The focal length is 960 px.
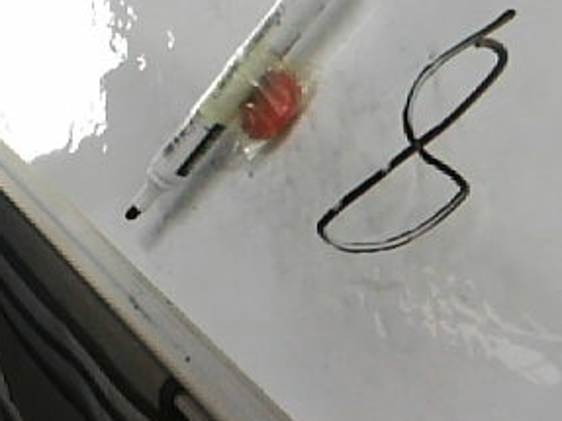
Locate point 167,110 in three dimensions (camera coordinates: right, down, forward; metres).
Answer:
(-0.052, -0.045, 0.439)

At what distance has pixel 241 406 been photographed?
1.126 feet

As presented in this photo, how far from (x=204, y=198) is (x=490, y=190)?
137 millimetres

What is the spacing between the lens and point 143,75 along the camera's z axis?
0.462 m

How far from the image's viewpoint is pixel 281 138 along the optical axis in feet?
1.249

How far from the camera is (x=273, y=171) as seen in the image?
378 mm

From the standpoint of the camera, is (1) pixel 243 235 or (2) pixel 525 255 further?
(1) pixel 243 235

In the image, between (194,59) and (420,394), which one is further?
(194,59)

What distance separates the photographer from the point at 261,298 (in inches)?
14.17

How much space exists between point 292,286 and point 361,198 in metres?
0.041

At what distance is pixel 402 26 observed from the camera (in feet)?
1.163

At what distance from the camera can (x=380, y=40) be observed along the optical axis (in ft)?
1.182

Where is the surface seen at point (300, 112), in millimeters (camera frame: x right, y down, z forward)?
(8, -38, 377)

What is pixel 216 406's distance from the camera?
34.8cm

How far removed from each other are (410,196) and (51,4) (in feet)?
1.003

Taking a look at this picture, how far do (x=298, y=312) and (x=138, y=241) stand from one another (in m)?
0.109

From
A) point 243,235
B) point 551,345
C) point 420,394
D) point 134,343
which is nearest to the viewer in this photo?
point 551,345

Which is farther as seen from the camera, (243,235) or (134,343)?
(134,343)

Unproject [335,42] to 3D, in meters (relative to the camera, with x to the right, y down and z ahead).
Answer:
(0.021, -0.065, 0.377)

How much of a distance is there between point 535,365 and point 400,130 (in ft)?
0.334

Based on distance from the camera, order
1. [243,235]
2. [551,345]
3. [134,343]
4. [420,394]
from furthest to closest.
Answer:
1. [134,343]
2. [243,235]
3. [420,394]
4. [551,345]

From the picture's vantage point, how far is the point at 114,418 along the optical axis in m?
0.544

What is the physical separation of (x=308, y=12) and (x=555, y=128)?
0.375 ft
